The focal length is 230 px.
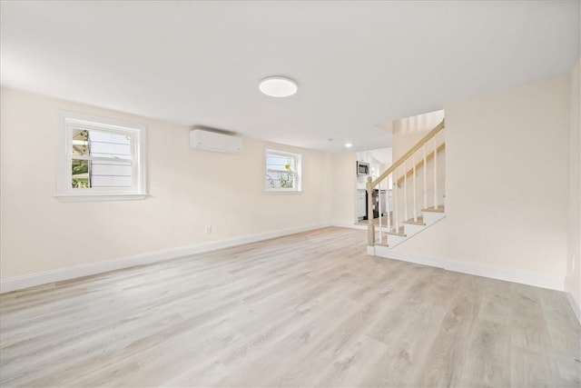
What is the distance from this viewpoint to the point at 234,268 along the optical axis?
309 cm

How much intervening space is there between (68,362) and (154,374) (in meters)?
0.60

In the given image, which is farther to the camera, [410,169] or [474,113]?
[410,169]

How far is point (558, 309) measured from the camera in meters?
1.95

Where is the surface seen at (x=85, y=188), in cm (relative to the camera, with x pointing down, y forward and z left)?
(-7, 295, 260)

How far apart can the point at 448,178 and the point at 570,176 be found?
3.22ft

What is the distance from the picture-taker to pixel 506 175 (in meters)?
2.55

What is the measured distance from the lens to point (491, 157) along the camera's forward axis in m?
2.63

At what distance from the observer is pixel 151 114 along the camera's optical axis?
10.5 feet

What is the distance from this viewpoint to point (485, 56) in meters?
1.89

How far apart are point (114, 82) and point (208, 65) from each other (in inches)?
41.5

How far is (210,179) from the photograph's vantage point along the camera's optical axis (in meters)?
4.07

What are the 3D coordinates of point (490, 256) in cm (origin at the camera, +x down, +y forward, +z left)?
(72, 266, -229)

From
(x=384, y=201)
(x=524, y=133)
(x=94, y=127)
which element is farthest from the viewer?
(x=384, y=201)

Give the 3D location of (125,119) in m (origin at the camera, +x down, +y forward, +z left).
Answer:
(-1.02, 3.18, 2.26)

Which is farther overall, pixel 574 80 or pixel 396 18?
pixel 574 80

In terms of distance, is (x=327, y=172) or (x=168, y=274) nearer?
(x=168, y=274)

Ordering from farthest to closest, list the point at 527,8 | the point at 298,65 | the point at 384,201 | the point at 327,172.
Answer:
the point at 384,201
the point at 327,172
the point at 298,65
the point at 527,8

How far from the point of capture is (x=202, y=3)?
1.35m

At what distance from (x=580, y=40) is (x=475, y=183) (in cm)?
145

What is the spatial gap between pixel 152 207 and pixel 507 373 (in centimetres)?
397

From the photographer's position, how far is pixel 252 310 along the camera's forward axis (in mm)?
2004

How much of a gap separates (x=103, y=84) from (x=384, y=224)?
5.80m
